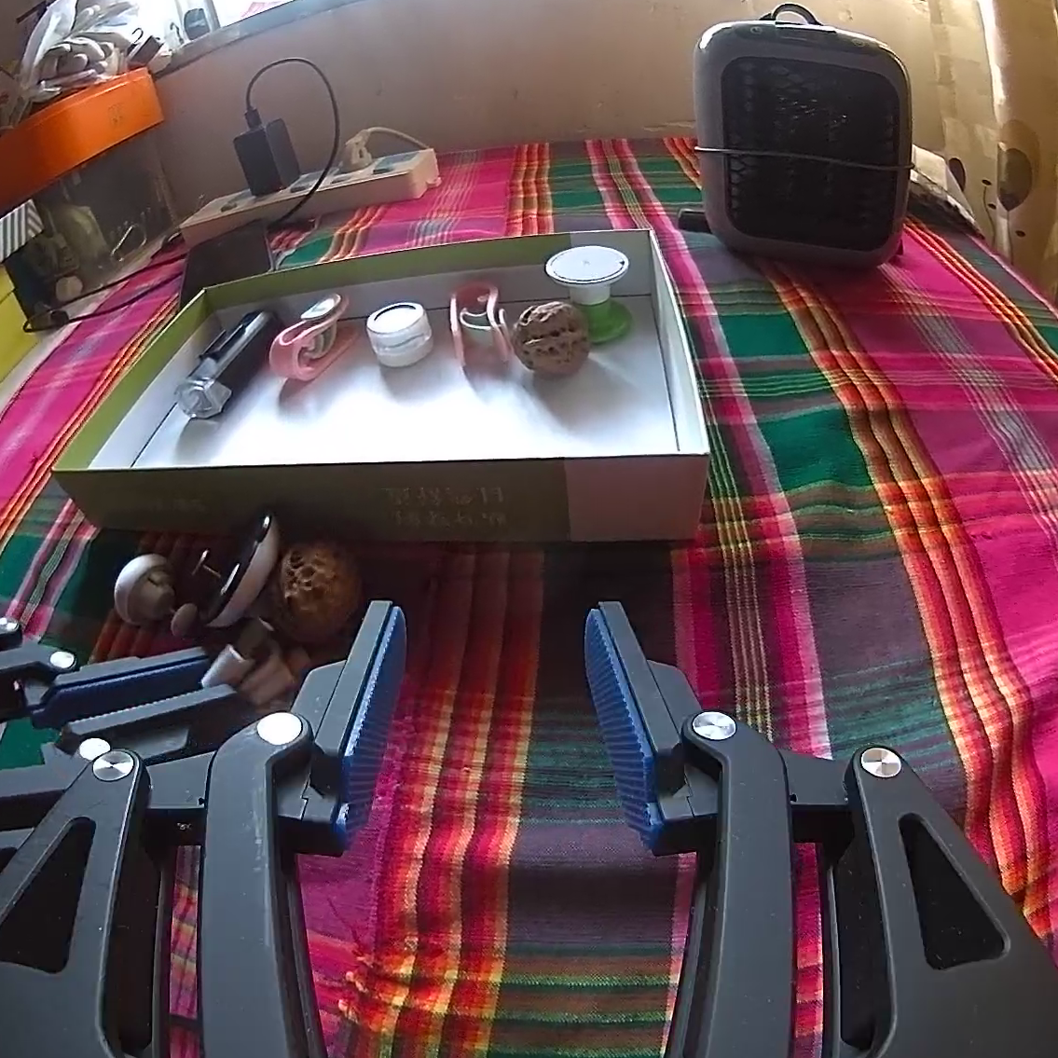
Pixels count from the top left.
<question>Suppose a sheet of paper hides the photo's left half. Would most of the box @ (366, 468) be hidden?</question>
<answer>yes</answer>
<question>A vertical line starts at the photo's centre and slides sideways. To cross the box @ (366, 468) before reaching a side edge, which way should it slide, right or left?</question>
<answer>left</answer>
